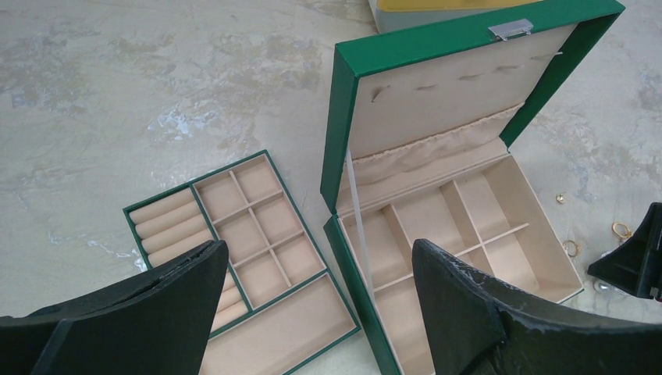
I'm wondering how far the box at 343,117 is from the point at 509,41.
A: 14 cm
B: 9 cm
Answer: A: 14 cm
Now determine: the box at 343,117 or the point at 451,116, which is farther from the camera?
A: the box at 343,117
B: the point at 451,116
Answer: B: the point at 451,116
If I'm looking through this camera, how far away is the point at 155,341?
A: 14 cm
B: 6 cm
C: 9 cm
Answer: C: 9 cm
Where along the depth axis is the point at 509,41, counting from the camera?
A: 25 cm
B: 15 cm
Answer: A: 25 cm
